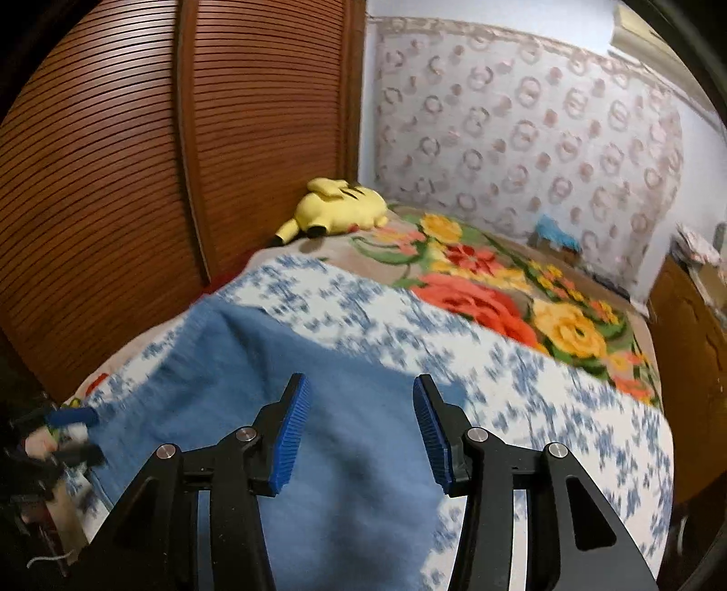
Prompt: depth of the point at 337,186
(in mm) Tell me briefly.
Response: 1049 mm or so.

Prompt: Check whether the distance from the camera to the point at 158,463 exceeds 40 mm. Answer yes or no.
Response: Yes

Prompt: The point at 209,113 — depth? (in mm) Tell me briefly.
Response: 550 mm from the camera.

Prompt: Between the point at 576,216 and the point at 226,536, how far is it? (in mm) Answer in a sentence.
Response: That's roughly 2019 mm.

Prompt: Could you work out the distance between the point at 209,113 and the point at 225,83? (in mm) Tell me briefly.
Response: Approximately 106 mm.

